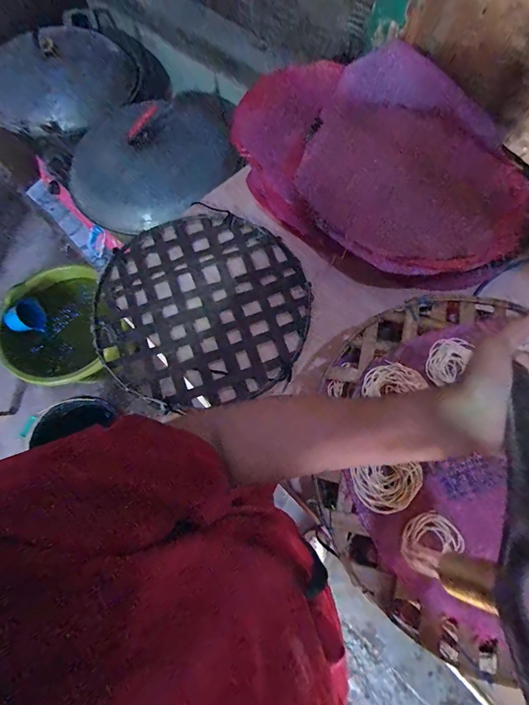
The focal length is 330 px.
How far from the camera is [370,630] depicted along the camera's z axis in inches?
45.89

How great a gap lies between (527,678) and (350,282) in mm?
520

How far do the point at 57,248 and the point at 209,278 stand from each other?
1.739 metres

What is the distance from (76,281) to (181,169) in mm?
738

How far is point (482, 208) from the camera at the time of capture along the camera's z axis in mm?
548

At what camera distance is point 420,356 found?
423 mm

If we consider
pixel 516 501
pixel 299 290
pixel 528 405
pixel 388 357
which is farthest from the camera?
pixel 299 290

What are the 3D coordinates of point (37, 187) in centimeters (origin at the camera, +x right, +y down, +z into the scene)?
(-88.4, -64.4, 130.1)

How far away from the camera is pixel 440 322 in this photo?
1.475 feet

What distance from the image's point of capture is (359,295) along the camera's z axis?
1.958 ft

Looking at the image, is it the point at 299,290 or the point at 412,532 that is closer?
the point at 412,532

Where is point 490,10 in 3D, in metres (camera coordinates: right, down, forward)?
(0.397, -0.600, 0.586)

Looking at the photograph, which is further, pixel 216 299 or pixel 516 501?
pixel 216 299

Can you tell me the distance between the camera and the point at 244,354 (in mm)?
537

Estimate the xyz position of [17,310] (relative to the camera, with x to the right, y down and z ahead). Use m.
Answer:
(-0.976, -0.164, 1.322)

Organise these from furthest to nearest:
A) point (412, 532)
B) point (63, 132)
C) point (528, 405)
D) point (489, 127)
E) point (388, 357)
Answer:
point (63, 132) → point (489, 127) → point (388, 357) → point (412, 532) → point (528, 405)

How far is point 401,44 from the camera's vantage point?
66.8 cm

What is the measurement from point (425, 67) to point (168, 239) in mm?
629

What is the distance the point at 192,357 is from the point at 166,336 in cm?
5.7

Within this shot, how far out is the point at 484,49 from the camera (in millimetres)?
628

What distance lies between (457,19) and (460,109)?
0.144m

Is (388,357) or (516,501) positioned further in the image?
(388,357)

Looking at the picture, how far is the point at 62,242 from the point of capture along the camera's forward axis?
1.783 meters
